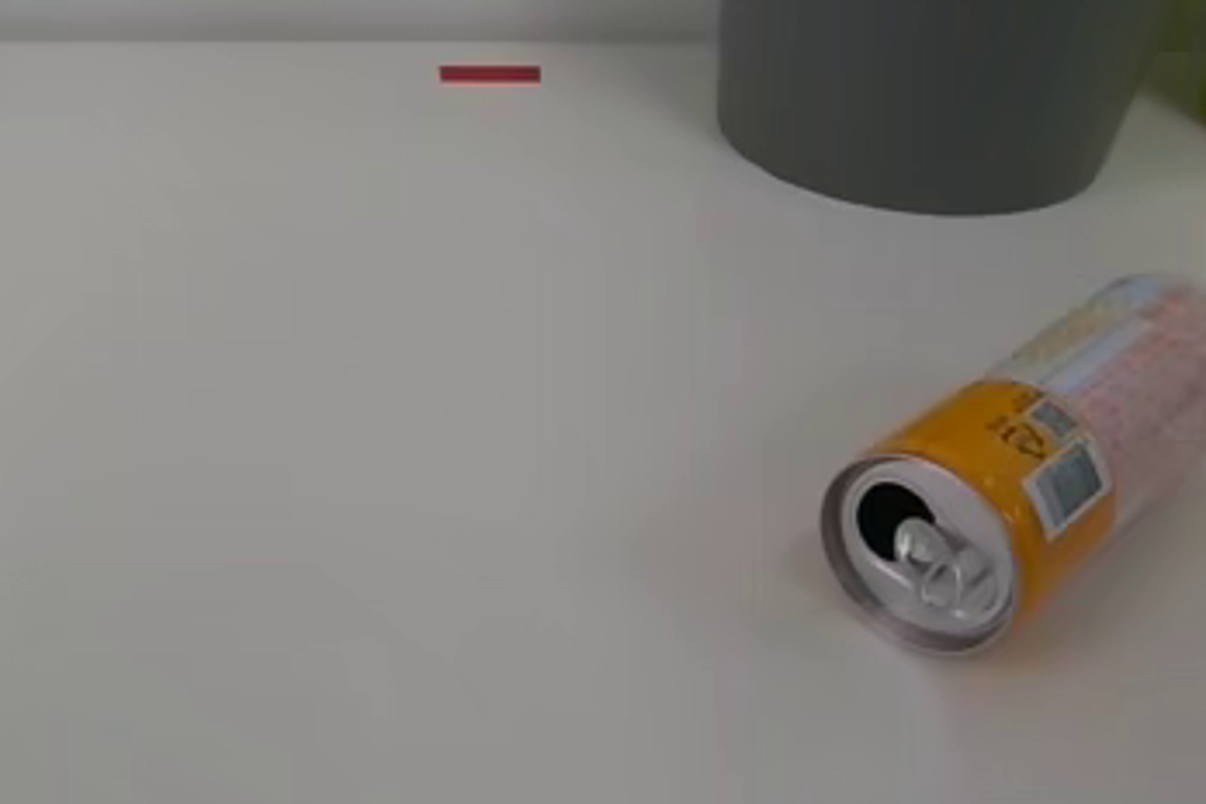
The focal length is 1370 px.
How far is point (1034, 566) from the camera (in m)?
0.301
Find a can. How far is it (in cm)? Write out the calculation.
Position in the image: (961, 521)
Edge pixels: (986, 380), (1108, 543)
Size in the image = sqrt((1108 - 986)**2 + (543 - 380)**2) = 204 px
Actual size ~ 4.8 cm
Distance from the camera = focal length * actual size / size in the image = 1370 * 4.8 / 204 = 32.2 cm
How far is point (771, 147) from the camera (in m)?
0.531
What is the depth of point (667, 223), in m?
0.503
